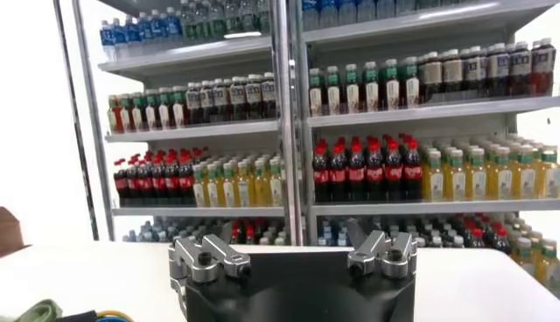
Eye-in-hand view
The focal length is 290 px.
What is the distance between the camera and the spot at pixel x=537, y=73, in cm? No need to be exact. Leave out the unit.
100
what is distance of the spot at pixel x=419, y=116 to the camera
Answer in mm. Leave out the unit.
1093
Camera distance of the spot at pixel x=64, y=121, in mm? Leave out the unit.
2272
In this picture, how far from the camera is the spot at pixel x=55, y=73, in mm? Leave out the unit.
2231
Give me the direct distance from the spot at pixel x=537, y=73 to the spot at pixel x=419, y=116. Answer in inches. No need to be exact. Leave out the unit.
16
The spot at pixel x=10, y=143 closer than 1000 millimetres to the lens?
No.
